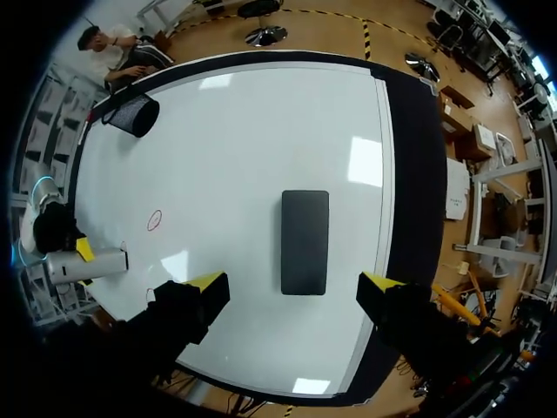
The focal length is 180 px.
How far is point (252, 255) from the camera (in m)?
0.221
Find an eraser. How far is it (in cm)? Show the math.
Pixel: (305, 230)
Edge pixels: (303, 295), (305, 190)
Apparent size = √((305 - 303)² + (295 - 190)²) = 105 px
True size ≈ 10.9 cm
Distance from the camera = focal length · true size / apparent size = 180 · 10.9 / 105 = 18.7 cm
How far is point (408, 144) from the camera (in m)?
0.205
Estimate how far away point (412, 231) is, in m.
0.202
